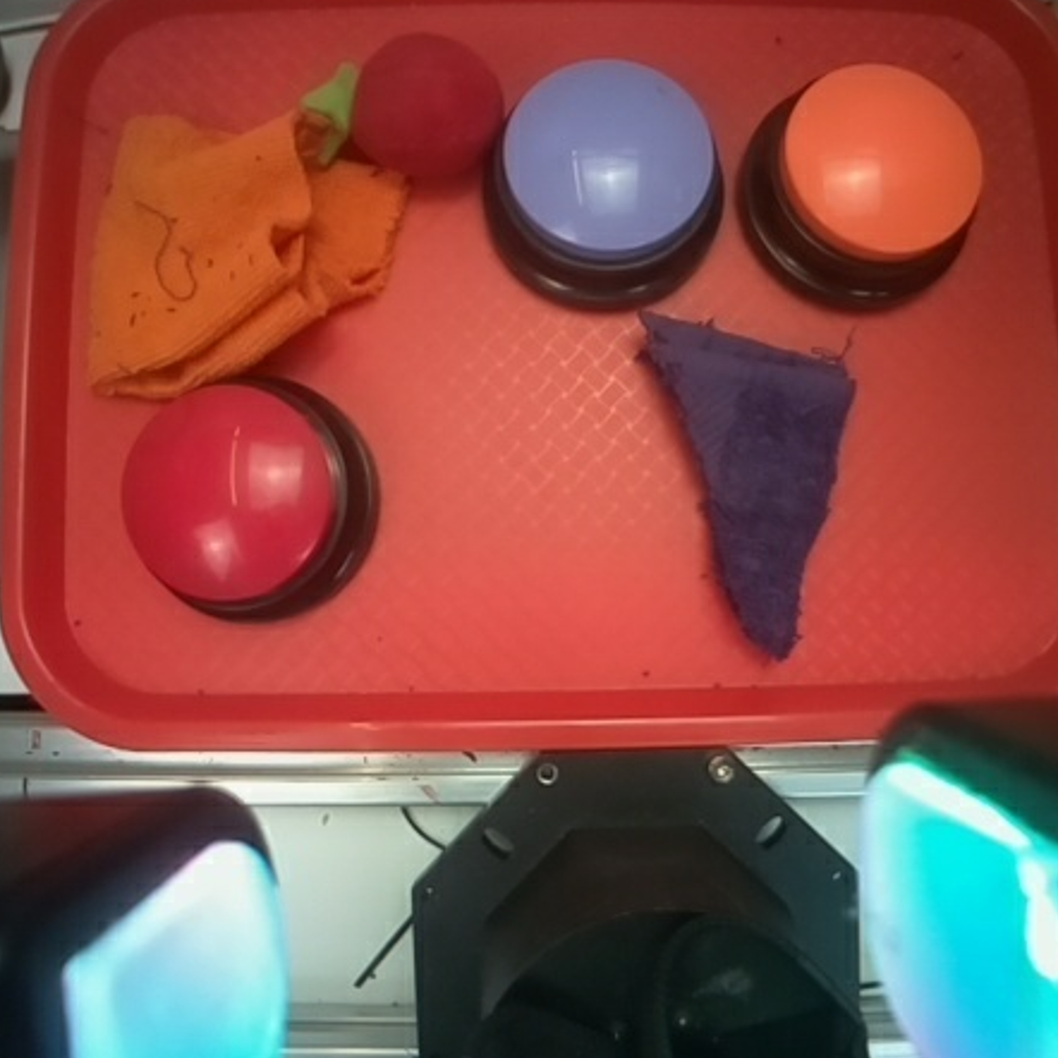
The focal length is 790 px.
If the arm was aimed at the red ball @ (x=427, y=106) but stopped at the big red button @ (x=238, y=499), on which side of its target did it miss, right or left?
left

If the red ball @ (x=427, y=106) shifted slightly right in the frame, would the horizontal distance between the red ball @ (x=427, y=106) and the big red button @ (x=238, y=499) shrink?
no

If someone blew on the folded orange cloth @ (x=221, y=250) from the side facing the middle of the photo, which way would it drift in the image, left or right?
left

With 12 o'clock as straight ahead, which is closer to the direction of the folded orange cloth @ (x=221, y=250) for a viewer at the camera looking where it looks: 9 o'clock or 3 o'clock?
9 o'clock

